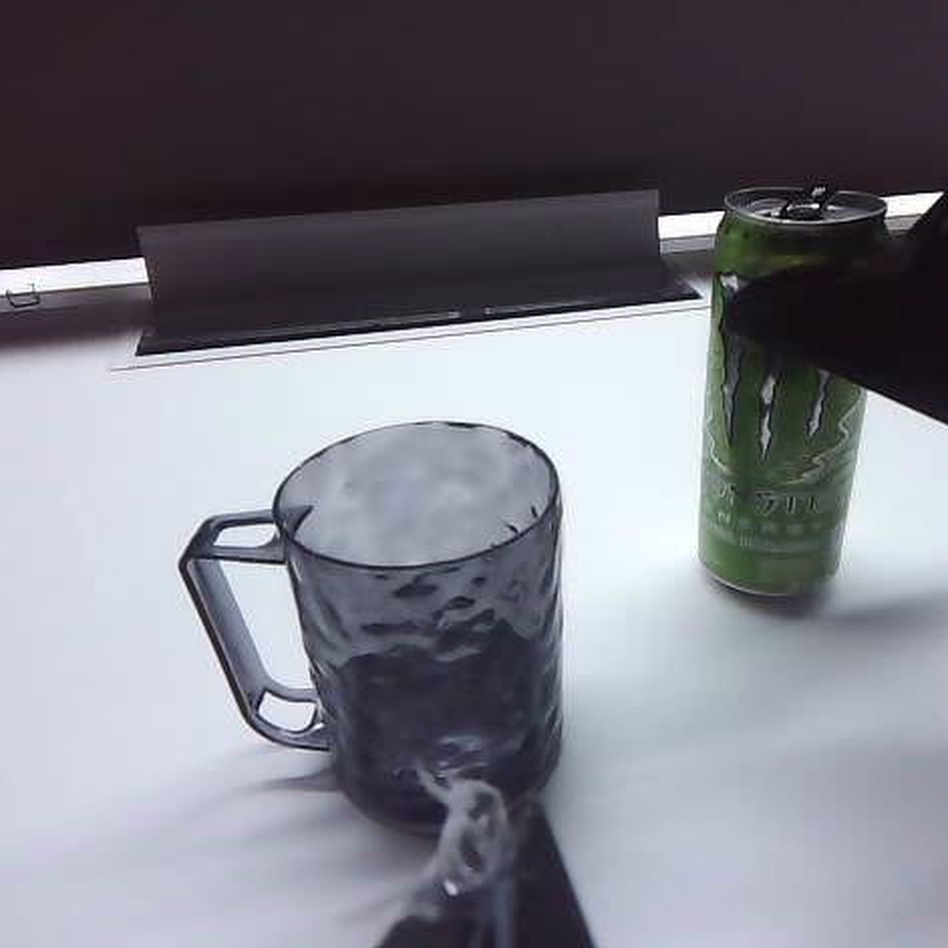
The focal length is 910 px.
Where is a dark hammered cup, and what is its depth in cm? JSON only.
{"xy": [429, 594], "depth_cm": 22.3}
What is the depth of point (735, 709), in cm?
30.9
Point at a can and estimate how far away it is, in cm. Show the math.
Location: (775, 478)
Edge pixels: (707, 380), (864, 401)
Size in pixels = √((864 − 707)² + (401 − 380)²) = 158 px
Physical size ≈ 5.5 cm
Distance = focal length × physical size / size in pixels = 910 × 5.5 / 158 = 31.7 cm
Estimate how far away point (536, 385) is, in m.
0.525
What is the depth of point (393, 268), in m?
0.655
